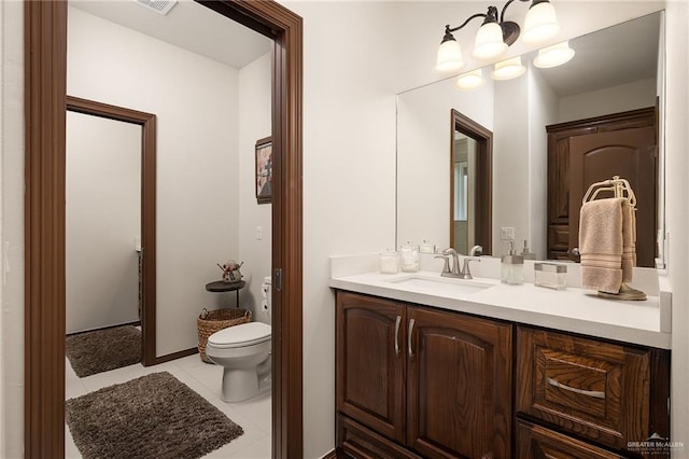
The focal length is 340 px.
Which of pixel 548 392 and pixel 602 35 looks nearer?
pixel 548 392

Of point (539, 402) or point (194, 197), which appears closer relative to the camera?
point (539, 402)

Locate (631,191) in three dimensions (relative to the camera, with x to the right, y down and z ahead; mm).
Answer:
(1120, -149, 1308)

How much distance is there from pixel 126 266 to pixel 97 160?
1161mm

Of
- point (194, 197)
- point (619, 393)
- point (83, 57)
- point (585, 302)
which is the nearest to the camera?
point (619, 393)

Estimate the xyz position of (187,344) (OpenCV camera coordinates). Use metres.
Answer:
(-1.40, 1.02, 2.98)

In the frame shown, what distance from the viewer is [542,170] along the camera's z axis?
1.57 metres

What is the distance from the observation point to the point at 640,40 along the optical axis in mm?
1322

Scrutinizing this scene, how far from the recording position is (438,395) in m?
1.27

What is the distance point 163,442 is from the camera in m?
1.78

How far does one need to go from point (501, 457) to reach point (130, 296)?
3.93 m

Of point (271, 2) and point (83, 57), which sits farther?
point (83, 57)

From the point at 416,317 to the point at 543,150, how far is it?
989 millimetres

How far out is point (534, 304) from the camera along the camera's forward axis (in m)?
1.13

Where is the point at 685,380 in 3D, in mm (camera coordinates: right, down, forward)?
(613, 272, 603)

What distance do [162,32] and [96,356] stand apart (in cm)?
273

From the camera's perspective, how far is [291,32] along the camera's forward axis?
4.74ft

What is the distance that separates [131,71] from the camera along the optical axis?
2.62m

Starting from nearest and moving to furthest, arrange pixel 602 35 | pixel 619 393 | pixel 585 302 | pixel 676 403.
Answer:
pixel 676 403 → pixel 619 393 → pixel 585 302 → pixel 602 35

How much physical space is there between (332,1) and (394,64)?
56 cm

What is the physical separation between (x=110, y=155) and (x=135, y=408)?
2584 millimetres

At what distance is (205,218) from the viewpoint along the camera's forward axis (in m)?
3.09

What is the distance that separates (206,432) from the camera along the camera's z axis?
1.85m
